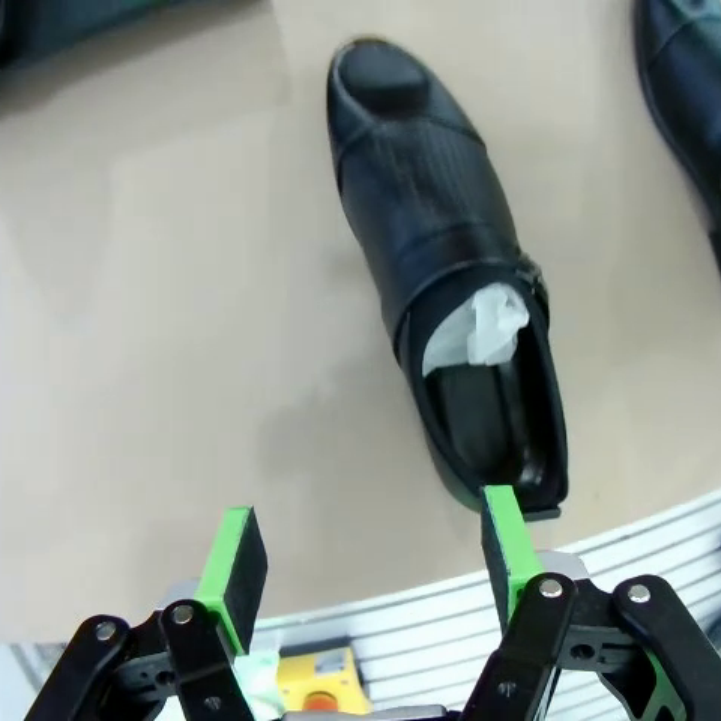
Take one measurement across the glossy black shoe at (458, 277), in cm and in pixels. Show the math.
Real size ≈ 6.9 cm
Endpoints: (382, 304), (524, 254)
Size in the image = sqrt((524 - 382)^2 + (304 - 254)^2) = 151 px
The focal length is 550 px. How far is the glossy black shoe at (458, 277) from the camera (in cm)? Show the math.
Distance from the camera = focal length * real size / size in the image = 550 * 6.9 / 151 = 25.1 cm
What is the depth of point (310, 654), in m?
0.468
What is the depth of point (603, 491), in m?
0.333
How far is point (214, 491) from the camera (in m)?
0.332
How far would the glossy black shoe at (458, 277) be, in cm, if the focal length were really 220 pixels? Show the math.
Distance from the camera = focal length * real size / size in the image = 220 * 6.9 / 151 = 10.1 cm
